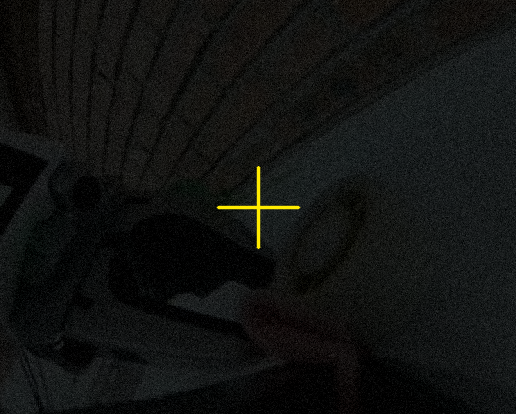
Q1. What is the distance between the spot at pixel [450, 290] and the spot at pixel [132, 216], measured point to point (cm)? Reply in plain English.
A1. Going straight from the spot at pixel [450, 290] to the spot at pixel [132, 216] covers 17cm.

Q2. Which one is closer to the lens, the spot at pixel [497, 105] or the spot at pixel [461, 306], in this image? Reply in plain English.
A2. The nearer to the camera, of the spot at pixel [497, 105] and the spot at pixel [461, 306], is the spot at pixel [461, 306].

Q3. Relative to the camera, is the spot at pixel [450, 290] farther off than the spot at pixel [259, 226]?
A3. No.

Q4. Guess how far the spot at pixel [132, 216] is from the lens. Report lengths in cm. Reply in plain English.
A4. From where the picture was taken, the spot at pixel [132, 216] is about 17cm away.

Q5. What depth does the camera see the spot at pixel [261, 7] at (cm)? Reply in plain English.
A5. The depth of the spot at pixel [261, 7] is 26cm.

